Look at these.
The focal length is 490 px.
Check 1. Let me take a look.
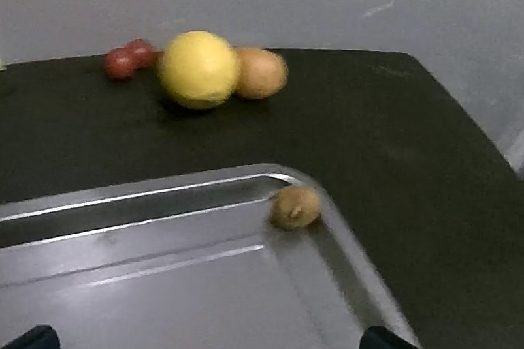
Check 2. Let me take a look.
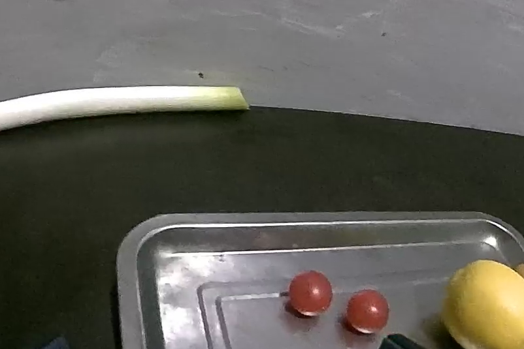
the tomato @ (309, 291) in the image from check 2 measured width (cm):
2.4
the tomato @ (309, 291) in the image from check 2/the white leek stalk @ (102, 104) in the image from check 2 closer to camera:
tomato
